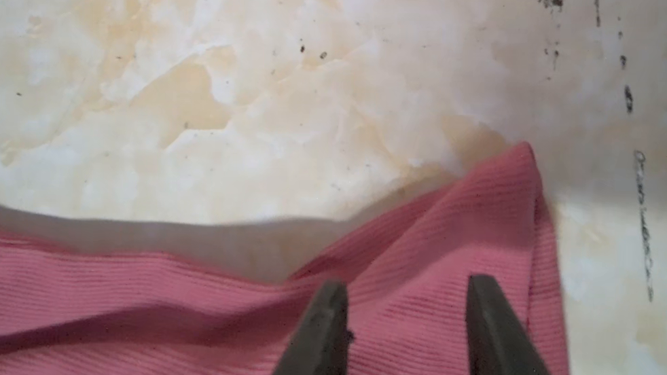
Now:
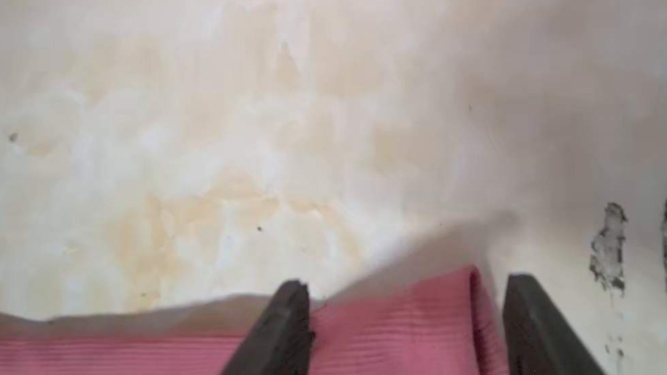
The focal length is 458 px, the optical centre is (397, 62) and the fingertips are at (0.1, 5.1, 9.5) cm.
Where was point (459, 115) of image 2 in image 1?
out of view
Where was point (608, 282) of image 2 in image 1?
[549, 1]
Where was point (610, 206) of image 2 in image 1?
out of view
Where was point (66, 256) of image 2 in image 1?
[31, 32]
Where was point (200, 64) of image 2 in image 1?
out of view
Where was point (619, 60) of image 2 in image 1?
out of view
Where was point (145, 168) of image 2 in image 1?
out of view
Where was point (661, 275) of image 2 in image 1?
out of view
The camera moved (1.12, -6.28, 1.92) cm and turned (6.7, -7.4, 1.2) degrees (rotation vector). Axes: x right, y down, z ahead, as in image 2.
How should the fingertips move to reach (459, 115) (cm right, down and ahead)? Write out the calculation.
In image 1: out of view, so can't triangulate
Depth by eye ≈ 16.0 cm
Right of the camera ≈ 2.2 cm
Down from the camera ≈ 1.7 cm
From the fingertips = (right, down, depth) - fingertips = (2.2, 1.7, 16.0) - (0.1, 5.1, 9.5) = (2.1, -3.4, 6.5) cm
Is that point where the fingertips would close? no
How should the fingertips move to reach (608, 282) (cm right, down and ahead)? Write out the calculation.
In image 1: (549, 1)
Lens distortion: small, but non-square pixels can throw off triangulation
Depth by eye ≈ 13.3 cm
Right of the camera ≈ 6.1 cm
Down from the camera ≈ 6.0 cm
From the fingertips = (right, down, depth) - fingertips = (6.1, 6.0, 13.3) - (0.1, 5.1, 9.5) = (6.0, 0.9, 3.8) cm
Is that point where the fingertips would close? no
